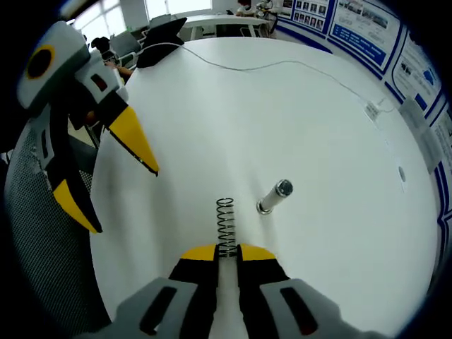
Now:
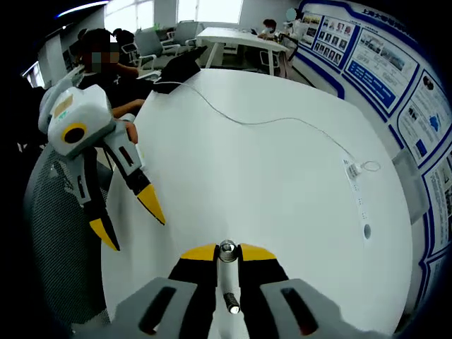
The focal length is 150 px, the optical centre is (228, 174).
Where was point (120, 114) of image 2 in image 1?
hidden
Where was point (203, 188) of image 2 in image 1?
[211, 132]
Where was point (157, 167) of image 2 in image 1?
[150, 124]
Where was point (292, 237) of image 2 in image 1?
[338, 177]
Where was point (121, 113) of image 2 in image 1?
hidden
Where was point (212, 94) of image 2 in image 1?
[202, 55]
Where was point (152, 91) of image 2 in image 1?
[137, 68]
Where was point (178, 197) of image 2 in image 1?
[179, 148]
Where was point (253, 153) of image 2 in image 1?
[263, 91]
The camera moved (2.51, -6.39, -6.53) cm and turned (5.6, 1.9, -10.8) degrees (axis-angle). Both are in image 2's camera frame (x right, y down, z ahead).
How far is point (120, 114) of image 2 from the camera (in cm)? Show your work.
Same point in image 1: hidden, so can't triangulate
Estimated depth ~ 53.9 cm
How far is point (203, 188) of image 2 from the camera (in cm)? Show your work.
Same point in image 1: (211, 132)
Lens distortion: small
Corrected for the turn = (211, 132) rotated by (-5.6, -1.9, 10.8) degrees = (213, 144)
Disparity in y = 144 - 188 = -44 px
Pixels from centre = 144 - 174 = -30 px
Depth = (focal length * move down - pixels from centre * move ahead) / disparity = (150 * (-6.39) - (-30) * (-6.53)) / (-44) = (-958.5 - 195.9) / (-44) = -1154.4 / (-44) = 26.2 cm
